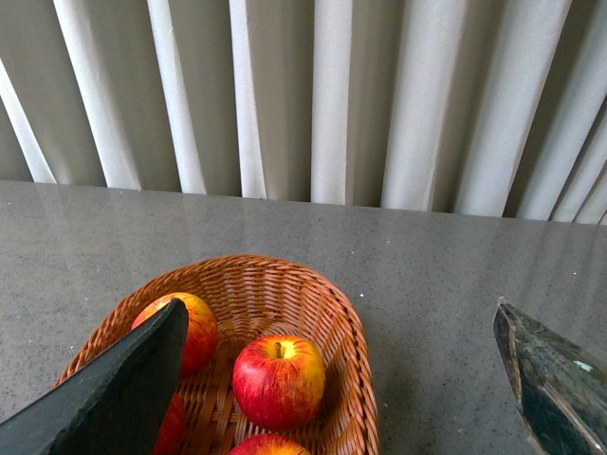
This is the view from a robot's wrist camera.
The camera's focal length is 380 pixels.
Align with the red apple located at 270,440: left or right?
=> left
Which direction and how far sideways to align the fingertips with the wicker basket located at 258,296 in m? Number only. Count right as positive.
=> -0.056
would 0.1m of forward travel leave the gripper short of the red apple located at 270,440
Reply YES or NO.
=> NO.
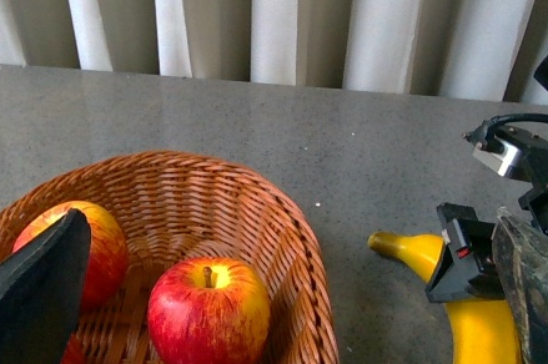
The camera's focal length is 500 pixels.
Align with the basket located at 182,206: left or right?
=> left
would 0.1m of forward travel leave the gripper short of the basket
Reply YES or NO.
=> YES.
